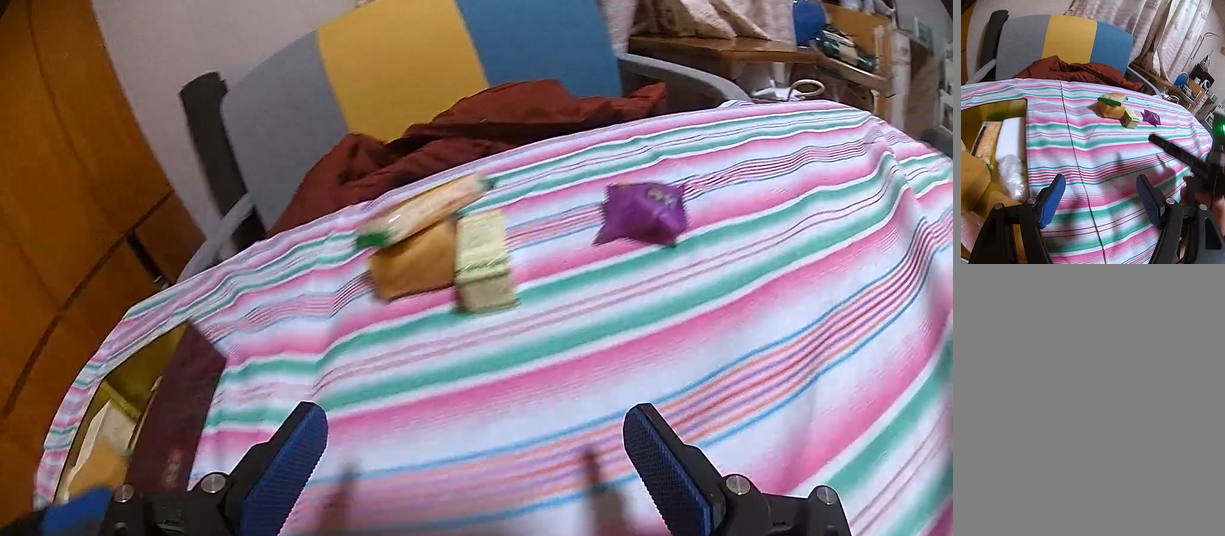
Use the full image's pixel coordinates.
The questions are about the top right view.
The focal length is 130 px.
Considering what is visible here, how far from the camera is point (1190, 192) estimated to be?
5.15 inches

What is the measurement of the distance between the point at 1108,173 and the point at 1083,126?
0.13 metres

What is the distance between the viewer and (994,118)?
0.22 m

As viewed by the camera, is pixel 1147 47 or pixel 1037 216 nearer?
pixel 1037 216

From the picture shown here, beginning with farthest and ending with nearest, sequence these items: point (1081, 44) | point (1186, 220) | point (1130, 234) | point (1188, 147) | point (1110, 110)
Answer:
1. point (1081, 44)
2. point (1188, 147)
3. point (1110, 110)
4. point (1130, 234)
5. point (1186, 220)

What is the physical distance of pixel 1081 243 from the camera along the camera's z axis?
115mm

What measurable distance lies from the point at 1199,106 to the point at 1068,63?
236.1 centimetres

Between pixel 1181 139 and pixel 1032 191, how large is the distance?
0.49 metres

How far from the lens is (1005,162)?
0.456ft

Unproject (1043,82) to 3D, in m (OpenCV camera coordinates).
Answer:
(-0.173, -0.175, 0.387)

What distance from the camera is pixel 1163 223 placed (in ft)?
0.17

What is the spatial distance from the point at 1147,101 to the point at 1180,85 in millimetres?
1723

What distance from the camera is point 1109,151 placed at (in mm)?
247

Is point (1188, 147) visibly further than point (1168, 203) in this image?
Yes

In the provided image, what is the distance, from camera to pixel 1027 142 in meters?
0.21

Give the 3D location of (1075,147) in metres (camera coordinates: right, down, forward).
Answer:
(-0.033, 0.029, 0.232)

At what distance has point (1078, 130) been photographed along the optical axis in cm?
27.5

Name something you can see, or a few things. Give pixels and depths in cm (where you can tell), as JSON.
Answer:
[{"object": "gold box", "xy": [987, 114]}, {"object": "white block", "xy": [1011, 138], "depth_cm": 18.6}, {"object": "worktop", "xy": [1103, 154], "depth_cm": 23.8}, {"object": "clear plastic bag", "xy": [1012, 175]}, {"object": "long snack packet", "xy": [988, 140]}, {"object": "pink roll", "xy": [963, 227]}]
